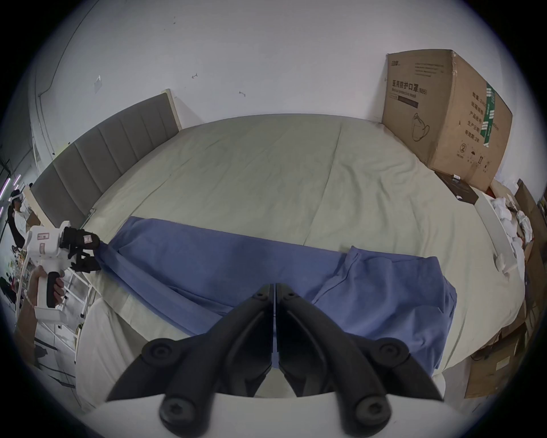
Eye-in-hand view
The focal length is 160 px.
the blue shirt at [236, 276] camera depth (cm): 21
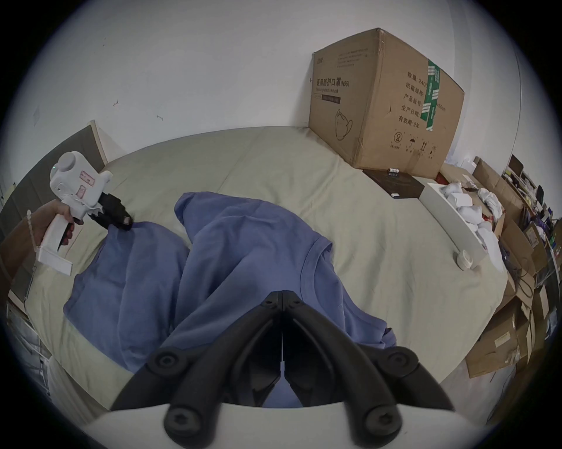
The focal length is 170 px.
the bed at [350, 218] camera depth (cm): 32
